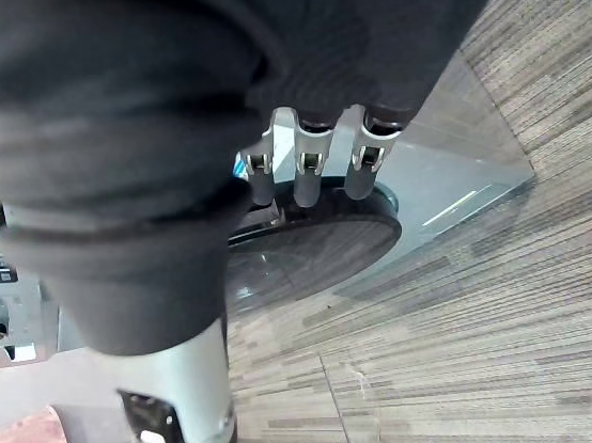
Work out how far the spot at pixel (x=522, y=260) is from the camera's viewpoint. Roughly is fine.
I'd estimate 21 in.
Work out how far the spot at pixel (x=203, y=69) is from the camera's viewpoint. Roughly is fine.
I'd estimate 2 in.
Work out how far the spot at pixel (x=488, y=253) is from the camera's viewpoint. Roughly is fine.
I'd estimate 23 in.
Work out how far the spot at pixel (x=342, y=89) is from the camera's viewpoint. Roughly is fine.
I'd estimate 3 in.
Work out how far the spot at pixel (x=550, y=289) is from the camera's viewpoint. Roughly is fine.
I'd estimate 20 in.
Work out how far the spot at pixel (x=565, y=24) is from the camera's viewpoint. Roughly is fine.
I'd estimate 19 in.
